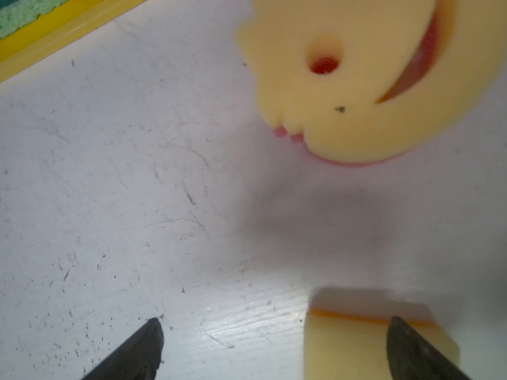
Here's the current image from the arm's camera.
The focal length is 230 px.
The direction the long yellow sponge at column 345, row 353 must move sideways to be horizontally centred in the image is left.
the location of the round smiley sponge at column 373, row 69 relative to the long yellow sponge at column 345, row 353, in camera left/right, up/down, forward/back: 0.4 cm to the right, 12.4 cm up and 2.3 cm back
